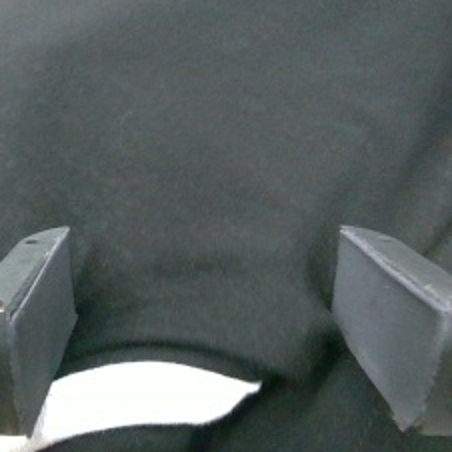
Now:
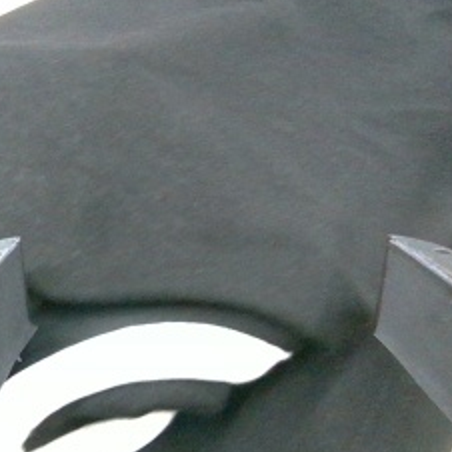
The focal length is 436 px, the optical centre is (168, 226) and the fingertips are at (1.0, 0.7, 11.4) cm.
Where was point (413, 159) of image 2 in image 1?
[399, 124]
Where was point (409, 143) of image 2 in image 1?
[394, 105]
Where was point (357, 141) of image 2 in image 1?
[336, 111]
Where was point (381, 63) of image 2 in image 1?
[361, 11]
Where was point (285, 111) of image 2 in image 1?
[252, 86]
